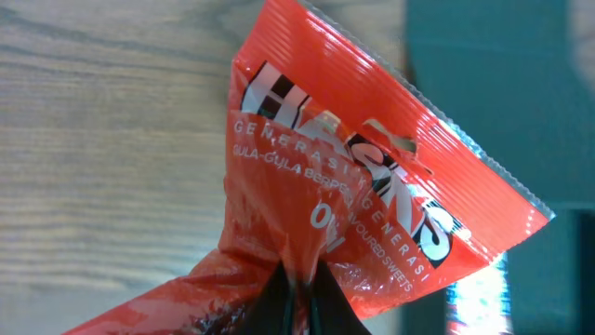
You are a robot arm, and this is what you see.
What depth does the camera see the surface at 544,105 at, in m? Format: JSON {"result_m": 0.332}
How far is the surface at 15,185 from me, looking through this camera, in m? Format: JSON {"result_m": 0.259}
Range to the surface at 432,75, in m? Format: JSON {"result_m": 0.318}
